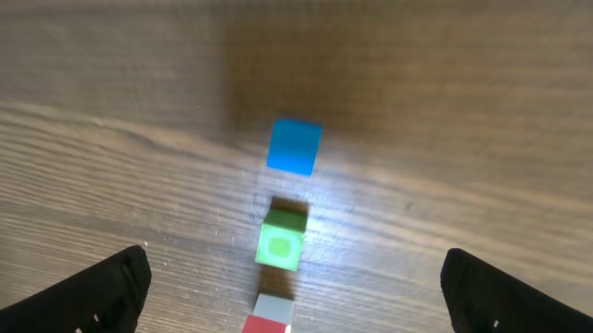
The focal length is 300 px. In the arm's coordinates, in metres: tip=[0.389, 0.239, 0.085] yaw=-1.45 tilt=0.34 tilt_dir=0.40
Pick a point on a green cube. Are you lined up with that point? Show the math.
Green cube: at (284, 223)
Spot straight below the gripper: (312, 191)
Error right in the picture ≈ -0.015 m
Error up in the picture ≈ -0.016 m
Picture right, in the arm's axes = (cos(yaw), sin(yaw)) = (cos(-1.45), sin(-1.45)) = (0.121, -0.993)
Picture up, in the arm's axes = (-sin(yaw), cos(yaw)) = (0.993, 0.121)
Move = error right × picture right + error up × picture up = -0.015 × (0.121, -0.993) + (-0.016) × (0.993, 0.121) = (-0.018, 0.013) m
New position = tip + move = (0.389, 0.239) + (-0.018, 0.013) = (0.371, 0.252) m
Distance to move = √((-0.018)² + 0.013²) = 0.022 m
Lined up (within 0.02 m)? 0.022 ≥ 0.02, so no
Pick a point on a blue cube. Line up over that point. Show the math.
Blue cube: at (295, 133)
Spot straight below the gripper: (312, 191)
Error right in the picture ≈ -0.010 m
Error up in the picture ≈ 0.037 m
Picture right, in the arm's axes = (cos(yaw), sin(yaw)) = (cos(-1.45), sin(-1.45)) = (0.121, -0.993)
Picture up, in the arm's axes = (-sin(yaw), cos(yaw)) = (0.993, 0.121)
Move = error right × picture right + error up × picture up = -0.010 × (0.121, -0.993) + 0.037 × (0.993, 0.121) = (0.036, 0.014) m
New position = tip + move = (0.389, 0.239) + (0.036, 0.014) = (0.425, 0.253) m
Distance to move = √(0.036² + 0.014²) = 0.039 m
Lined up already (within 0.02 m)? 0.039 ≥ 0.02, so no
